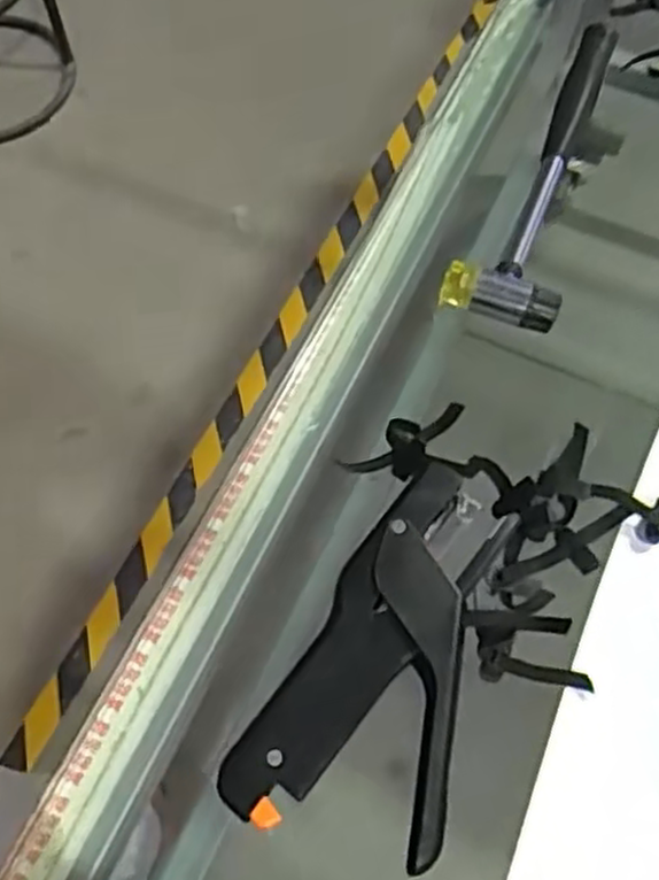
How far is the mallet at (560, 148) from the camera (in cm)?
51.5
